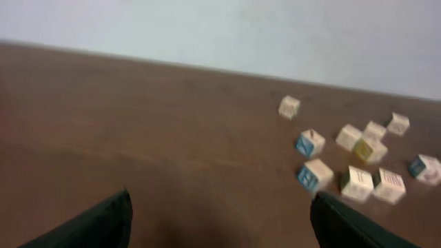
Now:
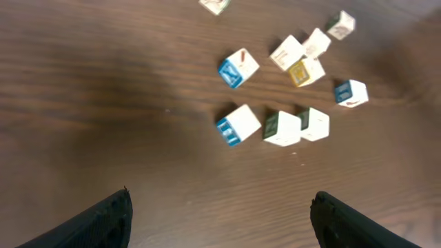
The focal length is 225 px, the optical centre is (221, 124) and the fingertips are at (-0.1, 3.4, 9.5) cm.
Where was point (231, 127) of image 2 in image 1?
[308, 170]
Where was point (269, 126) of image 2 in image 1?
[343, 181]
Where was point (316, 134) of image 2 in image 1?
[392, 192]
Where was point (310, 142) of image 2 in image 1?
[391, 206]
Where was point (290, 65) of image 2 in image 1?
[353, 144]
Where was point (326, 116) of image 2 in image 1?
[398, 176]
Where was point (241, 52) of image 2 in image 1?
[310, 131]
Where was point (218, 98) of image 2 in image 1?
[296, 161]
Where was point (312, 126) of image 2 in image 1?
[384, 181]
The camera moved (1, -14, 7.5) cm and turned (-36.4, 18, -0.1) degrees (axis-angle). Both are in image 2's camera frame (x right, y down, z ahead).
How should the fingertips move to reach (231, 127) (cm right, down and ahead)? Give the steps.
Match in image 1: (308, 170)
Lens distortion: small
Corrected for the turn = (308, 170) rotated by (36.4, -18, 0.1) degrees = (235, 21)
Disparity in y = 21 - 127 = -106 px
Pixels from centre = 21 - 124 = -103 px
Depth = (focal length × move down - pixels from centre × move ahead) / disparity = (225 × (-14) - (-103) × 7.5) / (-106) = (-3150 - (-772.5)) / (-106) = -2377.5 / (-106) = 22.4 cm
Right of the camera = (x - centre x) × depth / focal length = (231 - 221) × 22.4 / 225 = 1.0 cm
Down from the camera = (y - centre y) × depth / focal length = (127 - 124) × 22.4 / 225 = 0.3 cm
Offset = (right, down, depth) - fingertips = (1.0, 0.3, 22.4) - (-0.1, 3.4, 9.5) = (1.1, -3.1, 12.9) cm
Between the fingers? no
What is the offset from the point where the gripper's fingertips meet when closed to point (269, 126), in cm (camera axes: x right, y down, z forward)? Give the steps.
Match in image 1: (343, 181)
Lens distortion: small
Corrected for the turn = (343, 181) rotated by (36.4, -18, 0.1) degrees = (264, 33)
Disparity in y = 33 - 126 = -93 px
Pixels from centre = 33 - 124 = -91 px
Depth = (focal length × move down - pixels from centre × move ahead) / disparity = (225 × (-14) - (-91) × 7.5) / (-93) = (-3150 - (-682.5)) / (-93) = -2467.5 / (-93) = 26.5 cm
Right of the camera = (x - centre x) × depth / focal length = (269 - 221) × 26.5 / 225 = 5.7 cm
Down from the camera = (y - centre y) × depth / focal length = (126 - 124) × 26.5 / 225 = 0.2 cm
Offset = (right, down, depth) - fingertips = (5.7, 0.2, 26.5) - (-0.1, 3.4, 9.5) = (5.8, -3.2, 17.0) cm
Between the fingers? no
